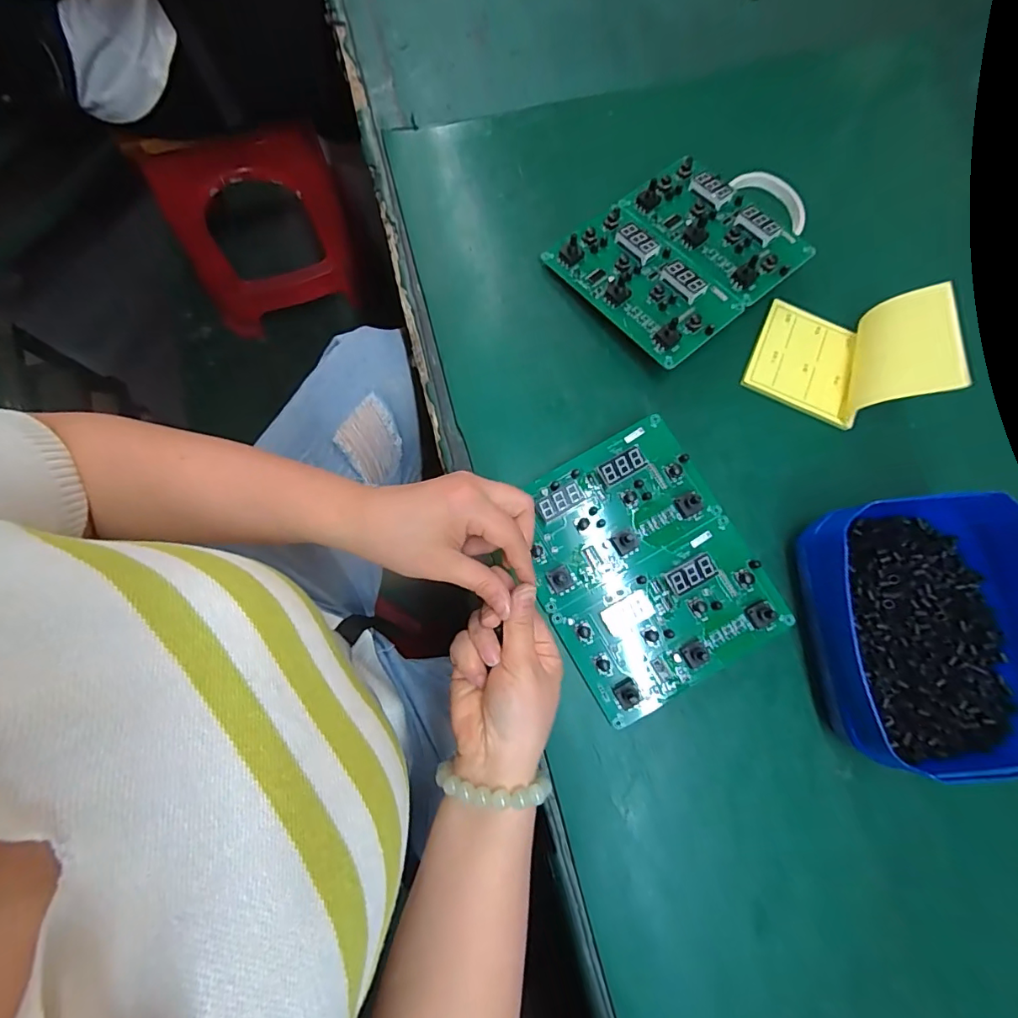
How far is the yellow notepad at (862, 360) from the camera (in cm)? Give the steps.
Edge pixels: (741, 381), (967, 358)
Physical size: about 19.9 cm
Size in the image = sqrt((967 - 741)^2 + (381 - 358)^2) = 227 px
Focal length: about 500 px
Depth = focal length * physical size / size in the image = 500 * 19.9 / 227 = 43.8 cm
